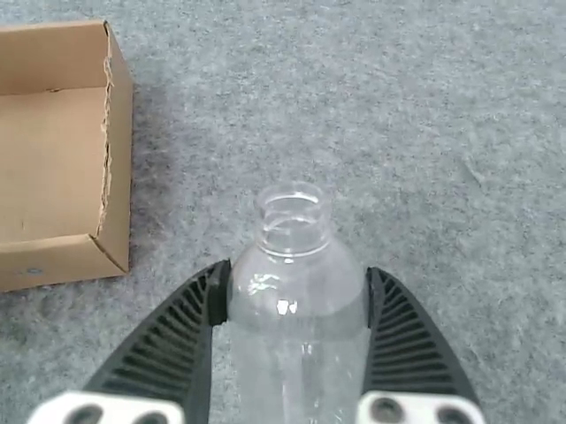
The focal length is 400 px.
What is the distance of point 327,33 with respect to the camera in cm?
40.2

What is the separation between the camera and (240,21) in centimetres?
40.5

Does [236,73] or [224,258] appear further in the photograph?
[236,73]

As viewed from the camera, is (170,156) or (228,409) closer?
(228,409)

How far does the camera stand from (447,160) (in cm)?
32.5

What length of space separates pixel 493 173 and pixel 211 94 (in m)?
0.244

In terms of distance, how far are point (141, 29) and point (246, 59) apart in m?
0.112

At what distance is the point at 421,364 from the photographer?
0.090 meters

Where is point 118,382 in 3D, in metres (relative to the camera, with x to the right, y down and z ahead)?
(-0.036, 0.035, 0.083)

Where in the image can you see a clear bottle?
[297,291]

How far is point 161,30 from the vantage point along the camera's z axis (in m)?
0.393

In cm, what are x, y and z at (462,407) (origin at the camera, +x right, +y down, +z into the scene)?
(3.2, 3.7, 7.5)

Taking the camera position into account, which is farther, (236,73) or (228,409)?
(236,73)

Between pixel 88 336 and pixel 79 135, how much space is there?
164 mm

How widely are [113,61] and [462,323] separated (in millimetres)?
292

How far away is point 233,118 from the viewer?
0.336 metres

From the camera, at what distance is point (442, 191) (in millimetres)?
309

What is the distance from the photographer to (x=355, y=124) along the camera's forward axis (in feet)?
1.114
